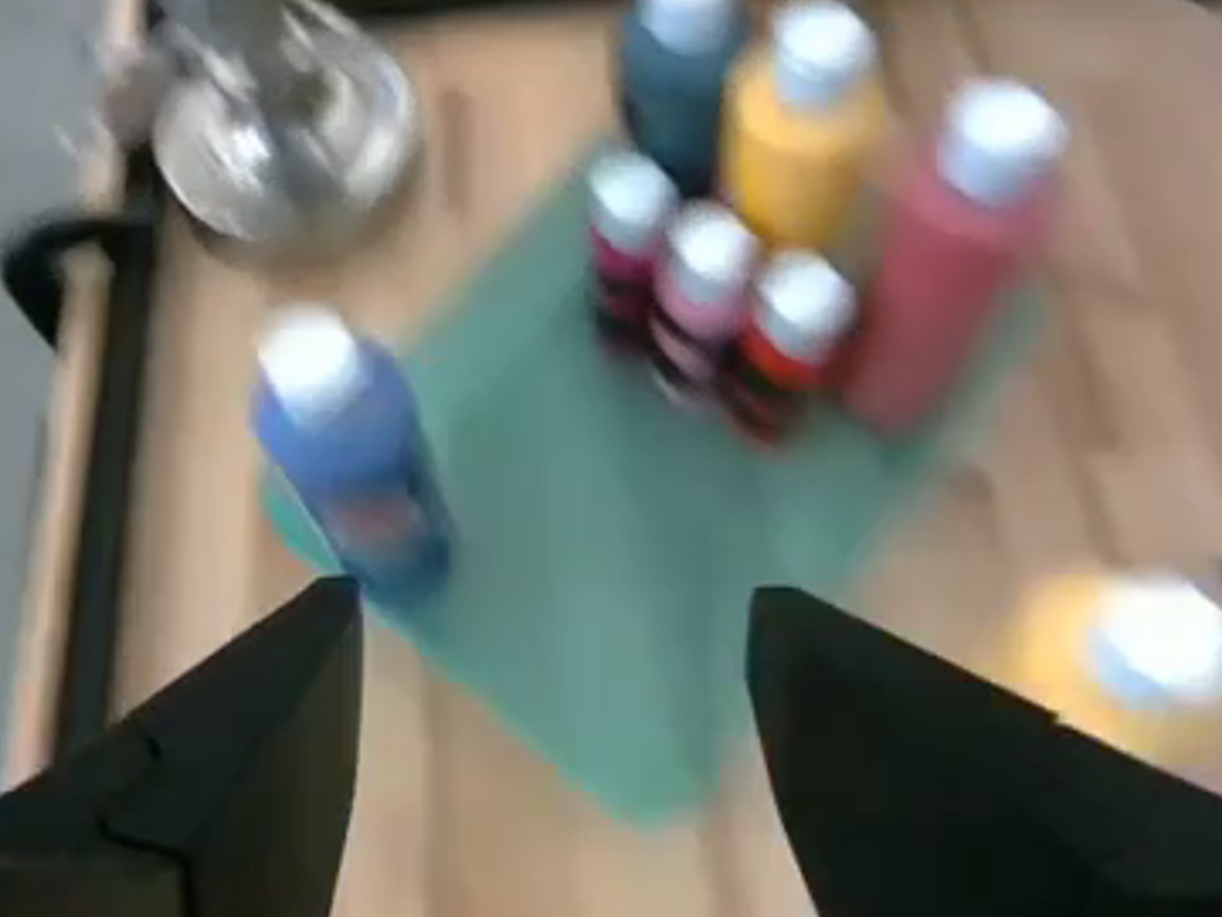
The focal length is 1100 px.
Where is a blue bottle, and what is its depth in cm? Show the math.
Position in the image: (351, 453)
Opposite edges: (285, 482), (419, 432)
Size in pixels = √((419 − 285)² + (482 − 432)²) = 143 px
Real size ≈ 4.4 cm
Distance from the camera = focal length × real size / size in pixels = 1100 × 4.4 / 143 = 33.8 cm
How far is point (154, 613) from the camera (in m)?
0.46
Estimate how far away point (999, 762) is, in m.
0.07
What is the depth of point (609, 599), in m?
0.44
